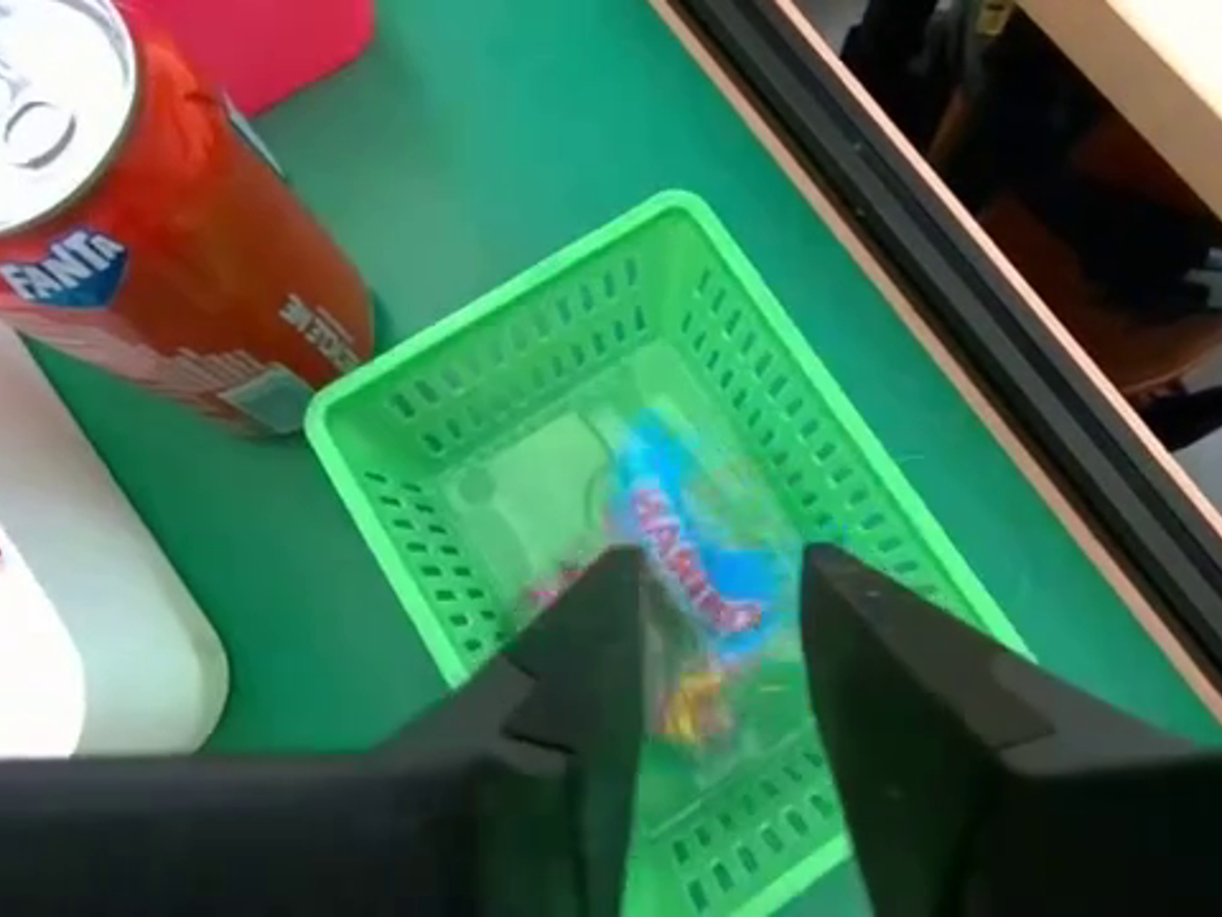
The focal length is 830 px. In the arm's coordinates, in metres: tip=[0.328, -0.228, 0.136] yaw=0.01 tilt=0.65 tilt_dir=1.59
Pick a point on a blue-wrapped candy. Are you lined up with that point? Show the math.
Blue-wrapped candy: pixel (678, 551)
Where the gripper would land if it went straight down: (674, 654)
Gap right in the image: about 0.001 m
Gap up in the image: about 0.029 m
Image right, in the arm's axes = (cos(yaw), sin(yaw)) = (cos(0.01), sin(0.01)) = (1.000, 0.010)
Image up, in the arm's axes = (-sin(yaw), cos(yaw)) = (-0.010, 1.000)
Move = gap right * image right + gap up * image up = 0.001 * (1.000, 0.010) + 0.029 * (-0.010, 1.000) = (0.001, 0.029) m
New position = tip + move = (0.328, -0.228) + (0.001, 0.029) = (0.329, -0.199) m
Length of the move = sqrt(0.001^2 + 0.029^2) = 0.029 m
Lined up (within 0.02 m)? 0.029 >= 0.02, so no
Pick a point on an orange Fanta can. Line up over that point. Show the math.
Orange Fanta can: pixel (54, 177)
Where the gripper would land if it went straight down: (674, 654)
Gap right in the image: about -0.109 m
Gap up in the image: about 0.072 m
Image right, in the arm's axes = (cos(yaw), sin(yaw)) = (cos(0.01), sin(0.01)) = (1.000, 0.010)
Image up, in the arm's axes = (-sin(yaw), cos(yaw)) = (-0.010, 1.000)
Move = gap right * image right + gap up * image up = -0.109 * (1.000, 0.010) + 0.072 * (-0.010, 1.000) = (-0.110, 0.071) m
New position = tip + move = (0.328, -0.228) + (-0.110, 0.071) = (0.218, -0.157) m
Length of the move = sqrt((-0.110)^2 + 0.071^2) = 0.131 m
Lined up before the move (within 0.02 m)? 0.131 >= 0.02, so no
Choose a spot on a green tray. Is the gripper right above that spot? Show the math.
Green tray: pixel (411, 406)
Where the gripper would land if it went straight down: (674, 654)
Gap right in the image: about -0.069 m
Gap up in the image: about 0.061 m
Image right, in the arm's axes = (cos(yaw), sin(yaw)) = (cos(0.01), sin(0.01)) = (1.000, 0.010)
Image up, in the arm's axes = (-sin(yaw), cos(yaw)) = (-0.010, 1.000)
Move = gap right * image right + gap up * image up = -0.069 * (1.000, 0.010) + 0.061 * (-0.010, 1.000) = (-0.070, 0.060) m
New position = tip + move = (0.328, -0.228) + (-0.070, 0.060) = (0.258, -0.168) m
Length of the move = sqrt((-0.070)^2 + 0.060^2) = 0.092 m
Lined up (within 0.02 m)? 0.092 >= 0.02, so no
